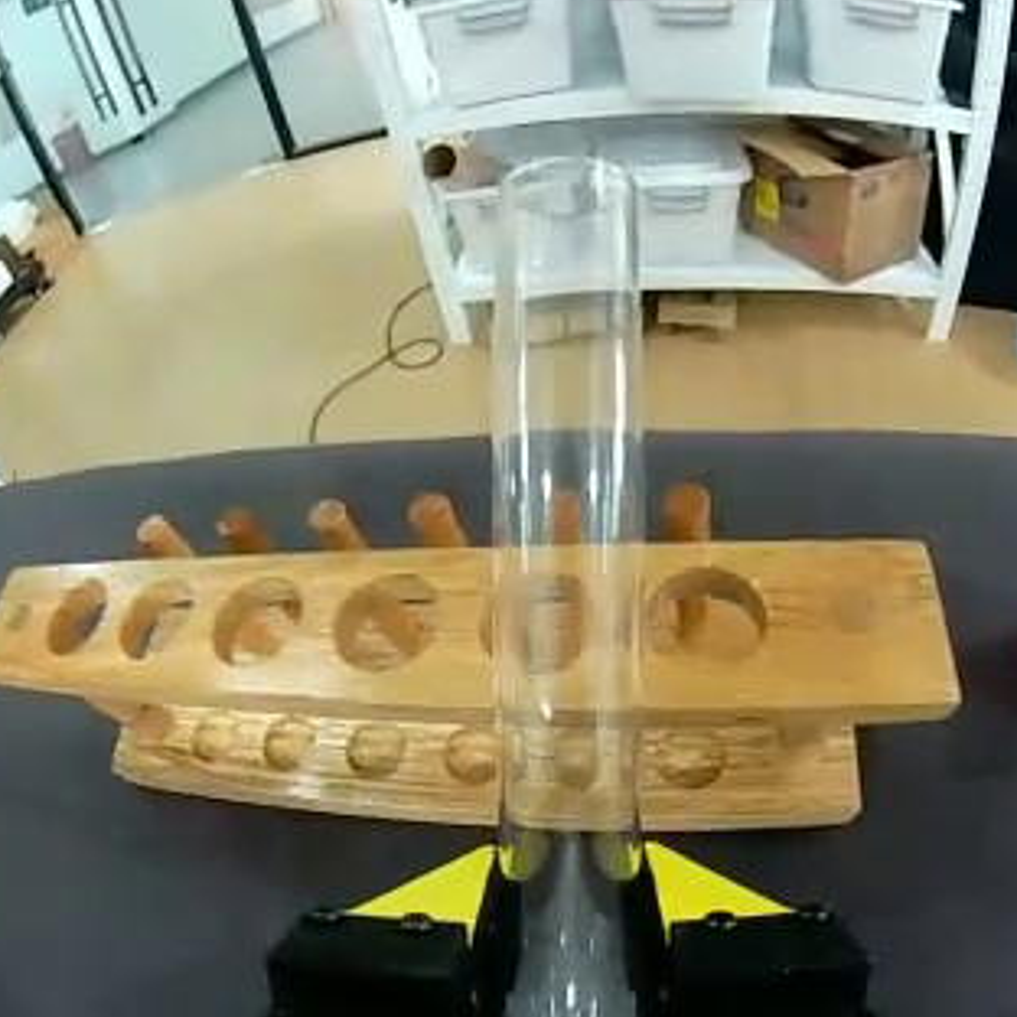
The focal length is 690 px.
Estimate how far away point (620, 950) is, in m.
0.096
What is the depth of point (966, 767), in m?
0.183
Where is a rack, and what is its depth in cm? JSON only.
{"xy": [601, 96], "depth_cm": 99.5}
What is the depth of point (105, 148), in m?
2.562
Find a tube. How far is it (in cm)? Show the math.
Pixel: (572, 480)
Edge pixels: (497, 710), (637, 710)
Span in the image = 637 - 497 = 140 px
Real span ≈ 2.1 cm
Distance from the camera = focal length × real span / span in the image = 690 × 2.1 / 140 = 10.3 cm
